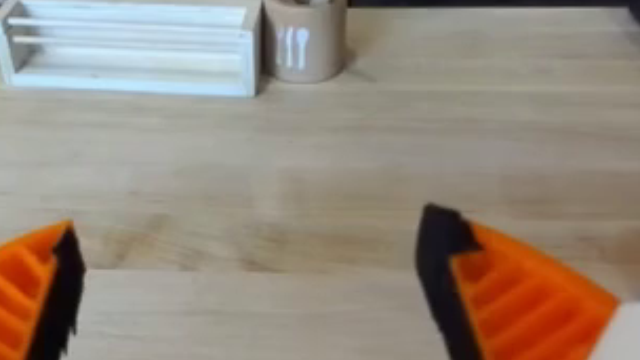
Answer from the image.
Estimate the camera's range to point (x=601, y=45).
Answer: Approx. 63.0cm.
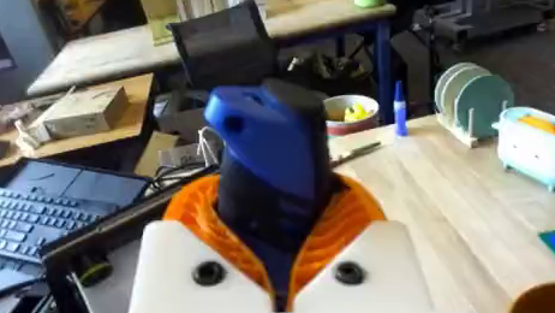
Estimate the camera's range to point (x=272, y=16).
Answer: Approx. 222.6cm.
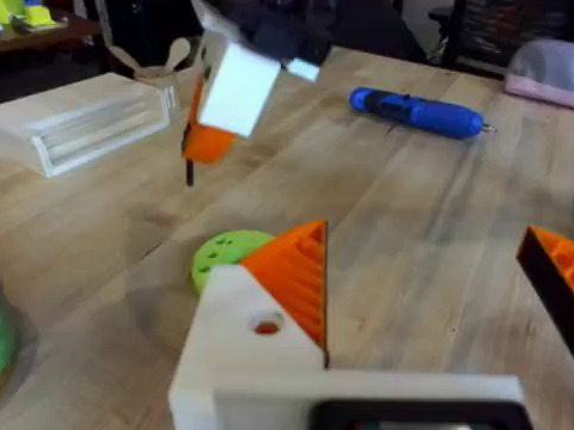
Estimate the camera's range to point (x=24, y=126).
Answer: Approx. 53.7cm.
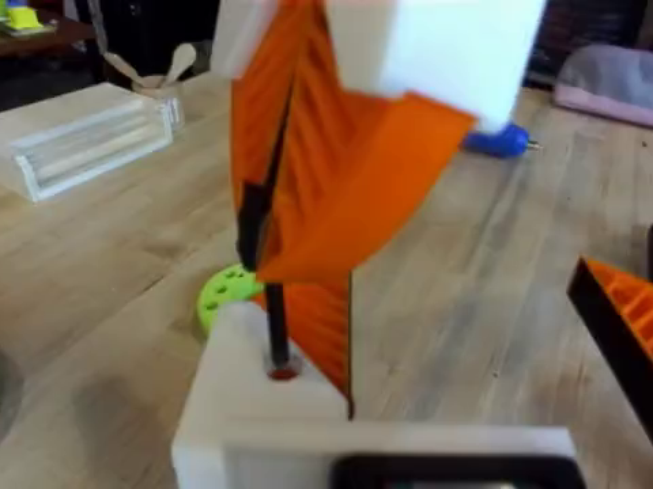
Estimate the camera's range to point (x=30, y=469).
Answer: Approx. 29.6cm.
